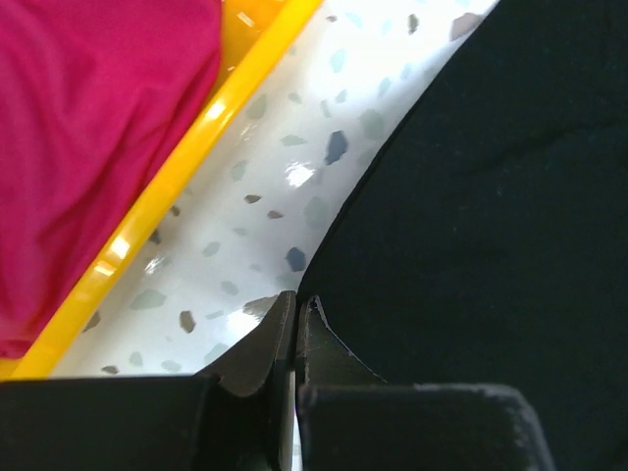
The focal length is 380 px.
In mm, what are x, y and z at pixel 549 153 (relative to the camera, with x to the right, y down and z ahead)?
(157, -59, 261)

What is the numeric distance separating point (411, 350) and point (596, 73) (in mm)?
229

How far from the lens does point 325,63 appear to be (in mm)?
228

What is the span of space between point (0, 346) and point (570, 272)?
35.0 centimetres

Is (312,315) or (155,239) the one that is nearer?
(312,315)

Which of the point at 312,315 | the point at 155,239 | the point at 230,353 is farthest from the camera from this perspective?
the point at 155,239

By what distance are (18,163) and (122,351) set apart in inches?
4.79

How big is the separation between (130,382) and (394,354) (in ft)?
0.800

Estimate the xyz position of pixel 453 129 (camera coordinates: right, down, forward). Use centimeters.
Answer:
(8.7, -7.1, 24.8)

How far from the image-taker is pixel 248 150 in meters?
0.225

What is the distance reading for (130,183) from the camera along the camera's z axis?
0.533 ft

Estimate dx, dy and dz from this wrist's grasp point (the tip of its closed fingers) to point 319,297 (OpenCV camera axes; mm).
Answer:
(8, 14, 98)

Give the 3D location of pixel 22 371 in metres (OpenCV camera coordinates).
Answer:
(-0.122, 0.054, 0.154)

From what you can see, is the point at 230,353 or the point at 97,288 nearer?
the point at 230,353

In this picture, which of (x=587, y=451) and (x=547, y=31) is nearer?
(x=547, y=31)

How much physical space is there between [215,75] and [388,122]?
117mm

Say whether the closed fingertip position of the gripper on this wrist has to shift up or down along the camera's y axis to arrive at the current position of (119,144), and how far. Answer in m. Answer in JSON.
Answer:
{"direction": "up", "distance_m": 0.064}

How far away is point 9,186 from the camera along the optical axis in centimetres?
15.0

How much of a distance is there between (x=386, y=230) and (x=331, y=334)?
15.3 centimetres

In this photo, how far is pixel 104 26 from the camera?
0.491ft

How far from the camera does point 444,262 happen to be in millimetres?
257

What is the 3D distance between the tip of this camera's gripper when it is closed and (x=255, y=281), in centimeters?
9.2

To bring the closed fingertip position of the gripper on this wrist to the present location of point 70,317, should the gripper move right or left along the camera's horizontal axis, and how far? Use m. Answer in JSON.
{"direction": "left", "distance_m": 0.095}

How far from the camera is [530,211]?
0.863ft

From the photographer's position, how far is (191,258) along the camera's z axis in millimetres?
225

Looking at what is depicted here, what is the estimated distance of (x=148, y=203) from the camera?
0.158 metres

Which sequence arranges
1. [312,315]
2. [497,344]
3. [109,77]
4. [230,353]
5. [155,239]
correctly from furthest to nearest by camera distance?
[497,344] > [155,239] > [109,77] > [312,315] > [230,353]
